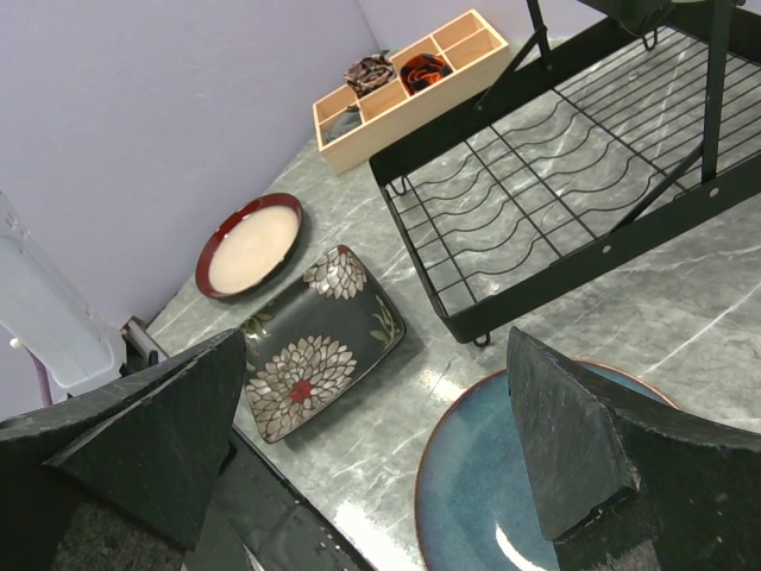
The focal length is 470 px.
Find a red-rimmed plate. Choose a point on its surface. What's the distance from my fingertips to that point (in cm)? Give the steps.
Where the fingertips would meet: pixel (372, 341), depth ≈ 14.9 cm
Red-rimmed plate: pixel (278, 199), depth ≈ 75.4 cm
Ahead = object depth - fingertip depth = 75.4 - 14.9 = 60.5 cm
Right of the fingertips ≈ -17.4 cm
Down from the fingertips ≈ -15.4 cm
Distance = √(ahead² + right² + down²) = √(60.5² + (-17.4)² + (-15.4)²) = 64.8 cm
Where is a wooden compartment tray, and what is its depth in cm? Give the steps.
Pixel: (477, 54)
Edge pixels: (318, 144), (499, 35)
Apparent span = √((499 - 318)² + (144 - 35)²) = 211 px
True span ≈ 31.0 cm
Depth = focal length × true span / apparent span = 470 × 31.0 / 211 = 69.1 cm
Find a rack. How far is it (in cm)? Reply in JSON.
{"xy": [633, 139], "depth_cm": 51.6}
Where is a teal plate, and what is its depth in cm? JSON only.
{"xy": [477, 520], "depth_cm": 35.8}
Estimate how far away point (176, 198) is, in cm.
77.5
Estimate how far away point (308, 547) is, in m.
0.417
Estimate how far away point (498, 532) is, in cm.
34.9
